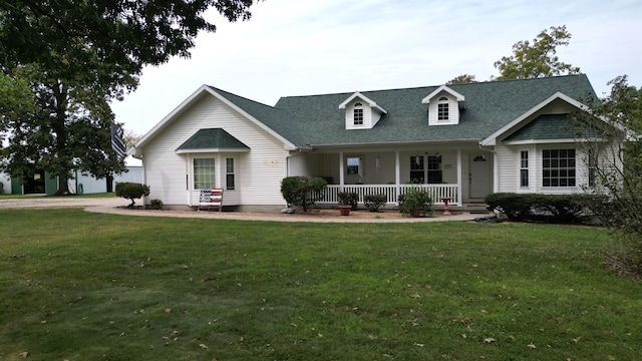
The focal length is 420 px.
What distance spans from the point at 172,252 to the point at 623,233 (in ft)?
28.3

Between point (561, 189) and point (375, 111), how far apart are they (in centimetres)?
863

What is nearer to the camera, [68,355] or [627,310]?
[68,355]

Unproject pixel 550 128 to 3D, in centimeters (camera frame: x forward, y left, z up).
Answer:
(1486, -818, 184)

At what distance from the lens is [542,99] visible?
18.4 meters

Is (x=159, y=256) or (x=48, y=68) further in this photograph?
(x=159, y=256)

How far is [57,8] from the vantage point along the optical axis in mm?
6531

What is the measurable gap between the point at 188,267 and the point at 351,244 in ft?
12.3

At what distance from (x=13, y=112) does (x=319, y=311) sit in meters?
34.9

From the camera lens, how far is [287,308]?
5523 mm

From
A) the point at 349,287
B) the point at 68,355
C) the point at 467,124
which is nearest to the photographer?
the point at 68,355

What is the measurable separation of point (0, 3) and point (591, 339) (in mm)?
8512

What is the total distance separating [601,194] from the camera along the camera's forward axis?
912 centimetres

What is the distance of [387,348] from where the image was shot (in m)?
4.33

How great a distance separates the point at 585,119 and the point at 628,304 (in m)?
4.69

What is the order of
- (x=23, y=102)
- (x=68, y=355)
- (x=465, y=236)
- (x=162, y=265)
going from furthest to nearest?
(x=23, y=102) → (x=465, y=236) → (x=162, y=265) → (x=68, y=355)

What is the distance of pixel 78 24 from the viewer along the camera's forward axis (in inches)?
267

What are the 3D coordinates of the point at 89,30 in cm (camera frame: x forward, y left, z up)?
(691, 384, 249)

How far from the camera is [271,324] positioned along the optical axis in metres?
4.98

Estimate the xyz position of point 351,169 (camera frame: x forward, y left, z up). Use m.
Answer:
(20.47, -1.50, 0.52)

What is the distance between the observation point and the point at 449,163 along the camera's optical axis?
18.9 metres

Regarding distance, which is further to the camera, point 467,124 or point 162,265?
point 467,124

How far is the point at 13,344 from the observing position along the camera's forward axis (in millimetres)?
4570
